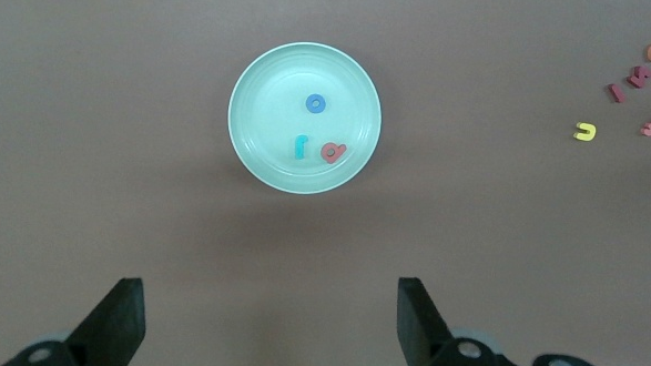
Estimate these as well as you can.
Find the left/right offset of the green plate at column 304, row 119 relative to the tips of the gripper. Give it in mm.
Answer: 16 mm to the right
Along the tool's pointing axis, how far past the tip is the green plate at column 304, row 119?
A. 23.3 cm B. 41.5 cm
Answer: B. 41.5 cm
